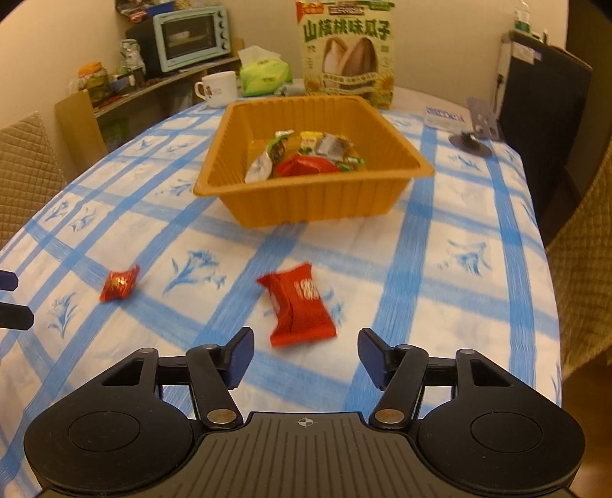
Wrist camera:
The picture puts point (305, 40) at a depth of 43.2 cm.
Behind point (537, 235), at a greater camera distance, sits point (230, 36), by 84.9 cm.
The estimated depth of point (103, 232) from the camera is 29.7 cm.
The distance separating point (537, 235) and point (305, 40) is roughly 52.2 cm.
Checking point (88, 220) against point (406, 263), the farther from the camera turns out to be point (88, 220).
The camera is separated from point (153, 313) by 21.7 cm.
